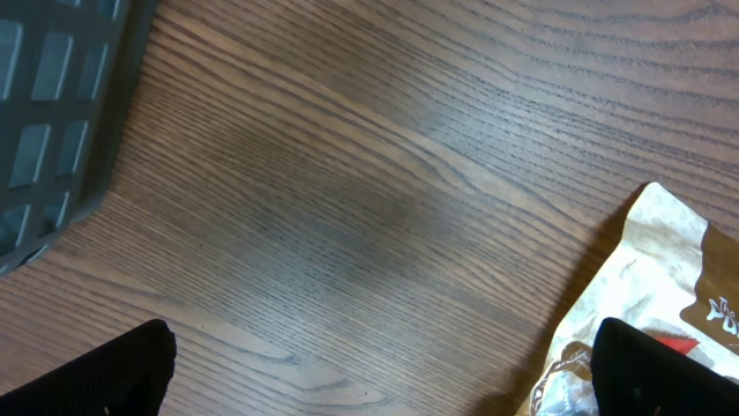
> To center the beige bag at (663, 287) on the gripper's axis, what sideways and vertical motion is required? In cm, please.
Move the gripper 15.0 centimeters right and 4.7 centimeters down.
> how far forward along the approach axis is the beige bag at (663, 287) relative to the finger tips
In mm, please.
Looks like 83 millimeters.
